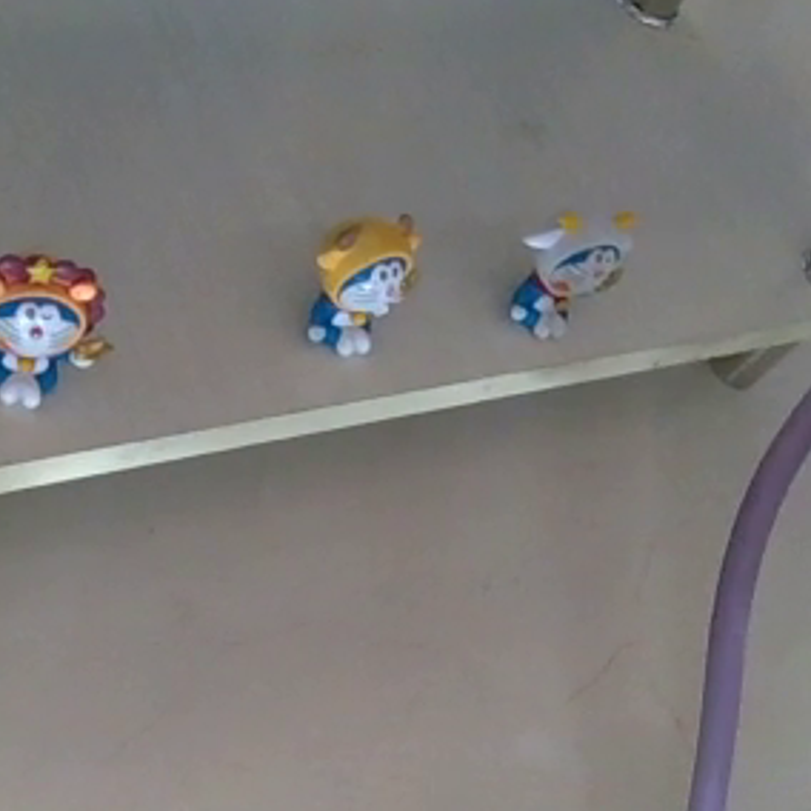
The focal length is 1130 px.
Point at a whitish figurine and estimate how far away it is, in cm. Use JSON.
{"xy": [569, 272], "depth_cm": 37.3}
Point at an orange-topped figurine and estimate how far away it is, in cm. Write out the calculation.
Location: (364, 284)
Endpoints: (354, 354), (371, 218)
Size in the image = √((371 − 354)² + (354 − 218)²) = 137 px
Real size ≈ 4.4 cm
Depth = focal length × real size ÷ size in the image = 1130 × 4.4 ÷ 137 = 36.3 cm
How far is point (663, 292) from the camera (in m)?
0.427
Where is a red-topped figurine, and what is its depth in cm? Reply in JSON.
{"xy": [32, 326], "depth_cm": 29.9}
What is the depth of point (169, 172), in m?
0.385
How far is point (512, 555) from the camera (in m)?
0.433
